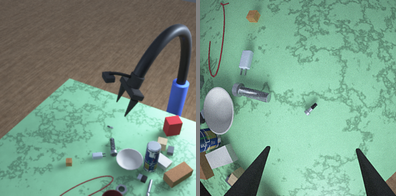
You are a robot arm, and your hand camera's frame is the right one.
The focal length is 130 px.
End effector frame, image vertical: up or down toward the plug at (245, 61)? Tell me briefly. Up, in the image.
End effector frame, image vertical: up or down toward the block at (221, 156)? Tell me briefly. Down, in the image.
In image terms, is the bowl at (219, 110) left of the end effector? yep
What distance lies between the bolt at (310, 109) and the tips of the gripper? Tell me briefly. I estimate 10.0 cm.
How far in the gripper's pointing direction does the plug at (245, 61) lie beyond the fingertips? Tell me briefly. About 14.2 cm.
